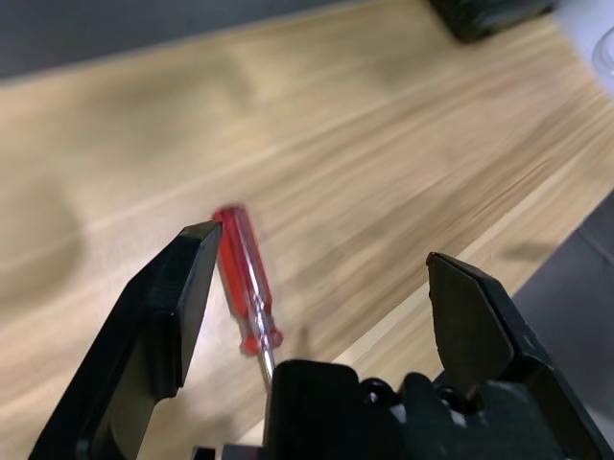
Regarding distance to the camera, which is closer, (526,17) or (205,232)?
(205,232)

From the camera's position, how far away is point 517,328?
86 mm

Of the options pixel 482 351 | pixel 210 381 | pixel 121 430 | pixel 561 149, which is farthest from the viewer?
pixel 561 149

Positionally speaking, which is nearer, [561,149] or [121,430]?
[121,430]

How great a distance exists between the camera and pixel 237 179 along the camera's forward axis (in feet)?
0.829

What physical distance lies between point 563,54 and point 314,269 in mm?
426

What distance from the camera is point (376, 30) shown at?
0.344 metres

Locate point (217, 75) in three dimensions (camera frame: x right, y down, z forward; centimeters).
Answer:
(-6.2, -11.4, 27.6)

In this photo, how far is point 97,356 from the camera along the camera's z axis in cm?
6.7

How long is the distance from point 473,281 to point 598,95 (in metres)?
0.478

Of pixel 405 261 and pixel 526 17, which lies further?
pixel 526 17

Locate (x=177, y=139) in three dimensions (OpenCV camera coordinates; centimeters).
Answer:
(-8.3, -6.0, 25.0)

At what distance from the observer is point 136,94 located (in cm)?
25.2

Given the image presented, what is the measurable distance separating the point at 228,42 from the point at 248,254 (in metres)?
0.169

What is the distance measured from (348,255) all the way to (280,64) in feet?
0.524

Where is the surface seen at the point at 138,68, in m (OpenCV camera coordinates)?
(-0.112, -0.111, 0.257)

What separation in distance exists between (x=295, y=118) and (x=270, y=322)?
0.496 feet

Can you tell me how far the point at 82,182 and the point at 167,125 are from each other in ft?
0.211

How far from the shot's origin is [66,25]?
23.4 cm

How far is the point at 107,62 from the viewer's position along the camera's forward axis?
0.250m

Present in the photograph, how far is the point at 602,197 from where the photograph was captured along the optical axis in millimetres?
363

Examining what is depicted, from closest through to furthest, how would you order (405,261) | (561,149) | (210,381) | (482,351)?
(482,351), (210,381), (405,261), (561,149)

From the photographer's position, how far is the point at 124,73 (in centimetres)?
25.3
